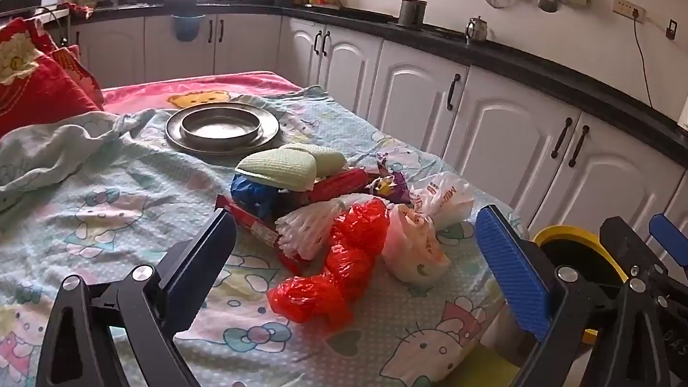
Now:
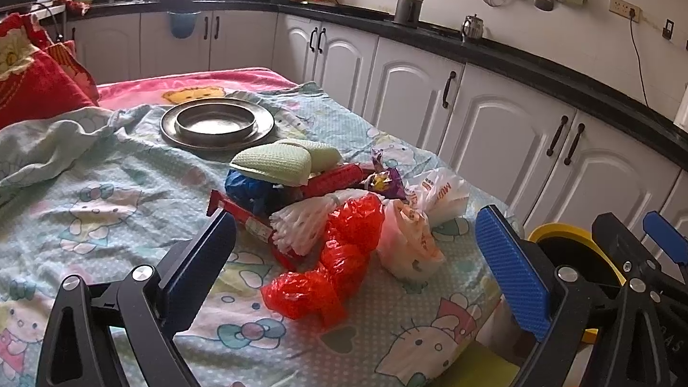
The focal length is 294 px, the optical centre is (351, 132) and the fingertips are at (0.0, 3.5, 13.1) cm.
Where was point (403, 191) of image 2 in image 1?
[407, 194]
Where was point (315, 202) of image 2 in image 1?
[321, 207]
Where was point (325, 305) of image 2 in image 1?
[330, 308]
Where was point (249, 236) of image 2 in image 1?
[255, 241]
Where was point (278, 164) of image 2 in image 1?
[284, 169]
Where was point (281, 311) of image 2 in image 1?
[287, 315]
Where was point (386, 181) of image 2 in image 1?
[391, 185]
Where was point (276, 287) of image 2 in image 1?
[282, 291]
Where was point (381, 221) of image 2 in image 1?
[386, 225]
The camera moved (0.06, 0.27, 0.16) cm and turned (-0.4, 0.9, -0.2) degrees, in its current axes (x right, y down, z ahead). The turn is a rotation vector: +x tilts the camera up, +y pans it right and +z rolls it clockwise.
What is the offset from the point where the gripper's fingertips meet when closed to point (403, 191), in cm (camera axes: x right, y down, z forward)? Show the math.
In image 1: (407, 194)
Lens distortion: small
Without the rotation = (407, 194) rotated by (0.4, -0.9, 0.2) degrees = (402, 192)
Disparity in x = 402 - 403 = -1 px, too small to triangulate
Estimated depth ≈ 35.3 cm
Right of the camera = (x - centre x) * depth / focal length = (403 - 351) * 35.3 / 294 = 6.2 cm
Down from the camera = (y - centre y) * depth / focal length = (191 - 132) * 35.3 / 294 = 7.1 cm
From the fingertips = (right, down, depth) - fingertips = (6.2, 7.1, 35.3) - (0.0, 3.5, 13.1) = (6.2, 3.6, 22.2) cm
Between the fingers? no
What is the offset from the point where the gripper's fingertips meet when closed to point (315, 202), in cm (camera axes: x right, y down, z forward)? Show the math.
In image 1: (321, 207)
Lens distortion: small
Without the rotation = (321, 207) rotated by (0.4, -0.9, 0.2) degrees = (316, 205)
Disparity in y = 205 - 202 = 3 px, too small to triangulate
Estimated depth ≈ 26.8 cm
Right of the camera ≈ -3.4 cm
Down from the camera ≈ 6.5 cm
From the fingertips = (right, down, depth) - fingertips = (-3.4, 6.5, 26.8) - (0.0, 3.5, 13.1) = (-3.4, 3.0, 13.7) cm
Between the fingers? no
